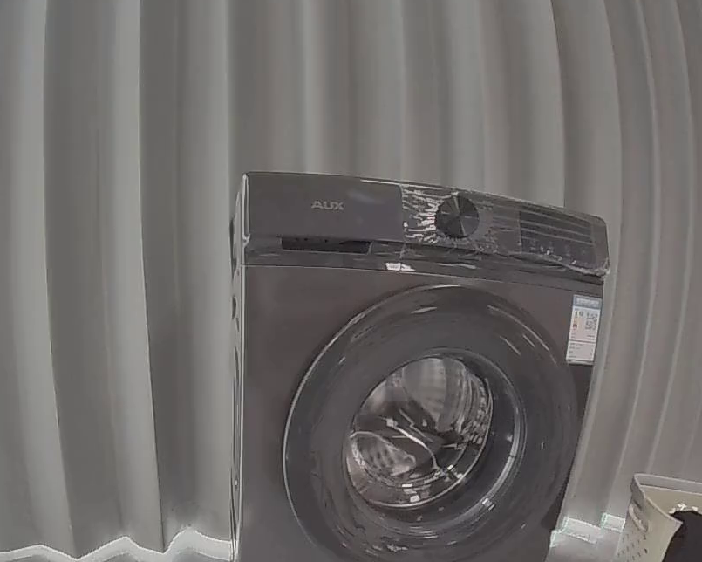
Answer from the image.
Which is the closer of the two, the spot at pixel (220, 340) or the spot at pixel (292, 231)?

spot at pixel (292, 231)

is the spot at pixel (103, 337) behind the spot at pixel (510, 96) depth-wise

no

Which is farther away in this picture, the spot at pixel (212, 26) or the spot at pixel (22, 325)?

spot at pixel (212, 26)

What's the as-the-crow-flies distance from the spot at pixel (510, 96) to the spot at pixel (22, 325) in m?

1.338

Let me check the distance from the spot at pixel (220, 340) to the spot at pixel (103, 337). Answer in m.

0.275

Report the depth value at the spot at pixel (498, 369). Answer in m.

0.697

Straight-line distance, the spot at pixel (292, 231) to the spot at pixel (212, 26) in m?

0.685

